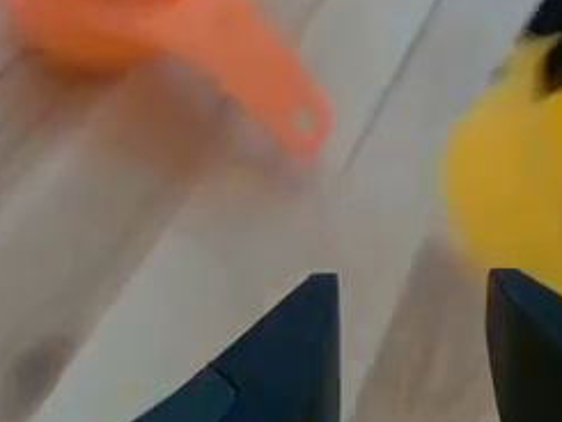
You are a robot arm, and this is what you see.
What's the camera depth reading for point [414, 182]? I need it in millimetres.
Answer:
331
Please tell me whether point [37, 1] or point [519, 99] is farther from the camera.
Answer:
point [37, 1]
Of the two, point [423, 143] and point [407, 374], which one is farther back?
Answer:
point [423, 143]
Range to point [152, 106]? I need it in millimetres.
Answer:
301
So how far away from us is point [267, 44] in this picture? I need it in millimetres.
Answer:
283
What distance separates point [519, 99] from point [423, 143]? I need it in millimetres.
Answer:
129
